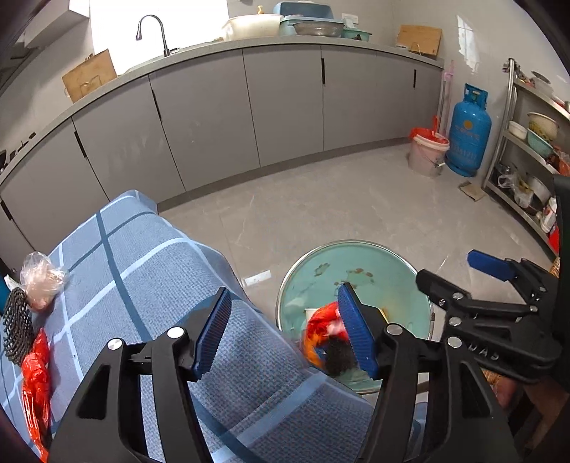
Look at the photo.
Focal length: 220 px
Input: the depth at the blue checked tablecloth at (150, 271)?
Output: Looks like 208mm.
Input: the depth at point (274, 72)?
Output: Looks like 847mm.
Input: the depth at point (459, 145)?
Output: Looks like 1079mm.
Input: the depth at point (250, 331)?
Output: Looks like 162mm.
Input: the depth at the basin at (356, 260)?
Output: Looks like 351mm.
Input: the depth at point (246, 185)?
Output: Looks like 1208mm.
